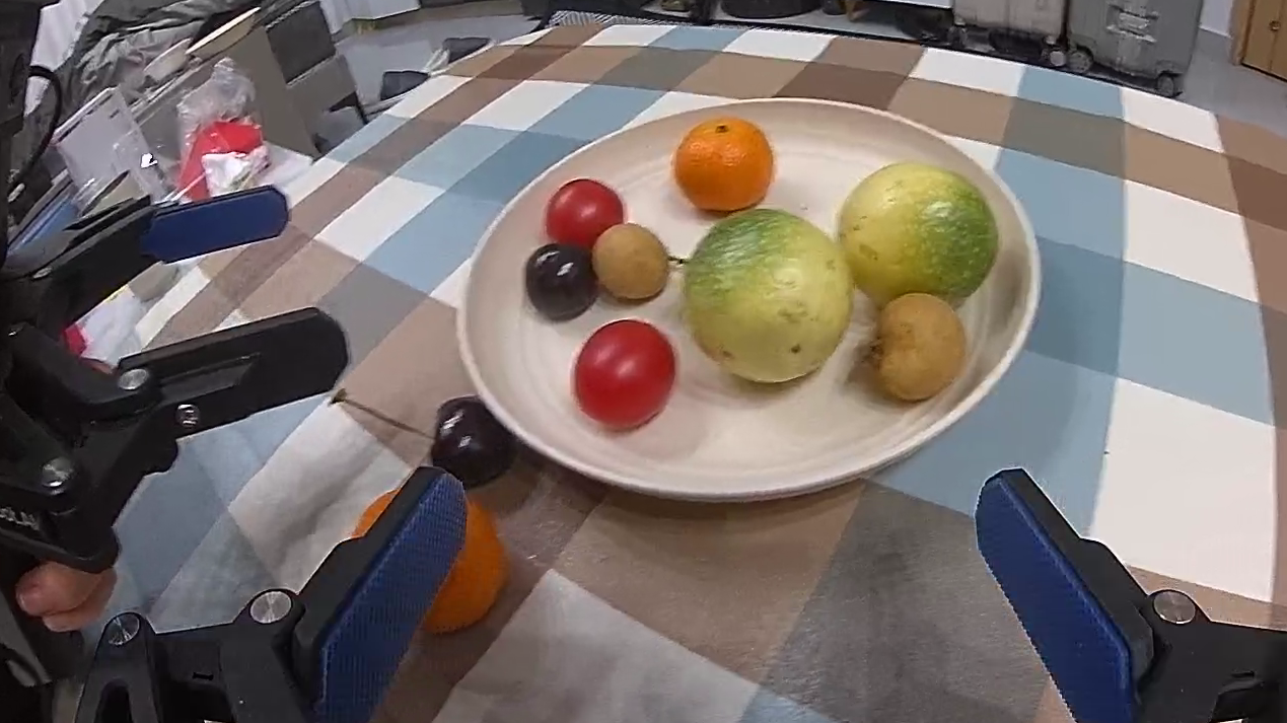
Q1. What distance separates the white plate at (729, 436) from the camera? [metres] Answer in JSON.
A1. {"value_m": 0.192}

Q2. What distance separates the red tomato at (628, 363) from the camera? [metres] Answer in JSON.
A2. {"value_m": 0.181}

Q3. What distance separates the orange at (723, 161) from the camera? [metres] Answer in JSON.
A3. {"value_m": 0.253}

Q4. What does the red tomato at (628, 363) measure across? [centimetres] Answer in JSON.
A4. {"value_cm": 3.0}

